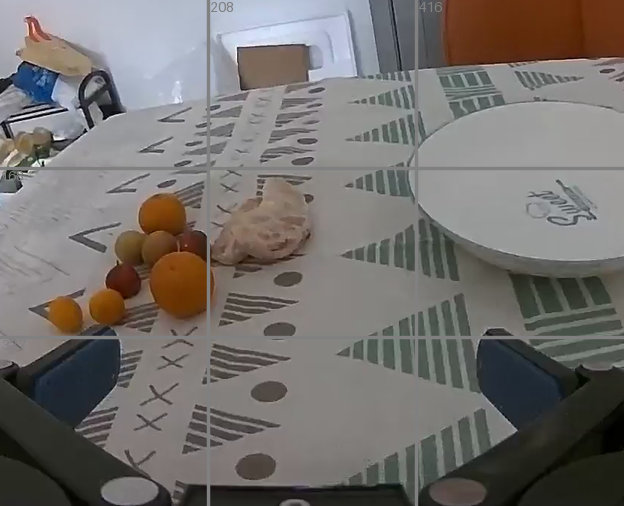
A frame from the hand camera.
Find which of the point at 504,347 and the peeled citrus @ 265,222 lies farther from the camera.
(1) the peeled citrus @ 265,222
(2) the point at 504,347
(1)
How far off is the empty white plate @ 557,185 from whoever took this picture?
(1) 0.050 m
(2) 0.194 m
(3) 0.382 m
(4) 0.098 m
(3)
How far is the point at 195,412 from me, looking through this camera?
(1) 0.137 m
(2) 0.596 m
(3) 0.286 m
(3)
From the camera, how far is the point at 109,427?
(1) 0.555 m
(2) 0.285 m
(2)
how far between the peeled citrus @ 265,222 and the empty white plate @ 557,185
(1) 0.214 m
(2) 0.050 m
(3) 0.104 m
(1)
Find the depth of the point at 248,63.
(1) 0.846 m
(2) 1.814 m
(2)
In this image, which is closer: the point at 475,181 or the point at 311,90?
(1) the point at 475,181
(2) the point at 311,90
(1)
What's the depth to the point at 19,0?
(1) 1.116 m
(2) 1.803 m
(2)
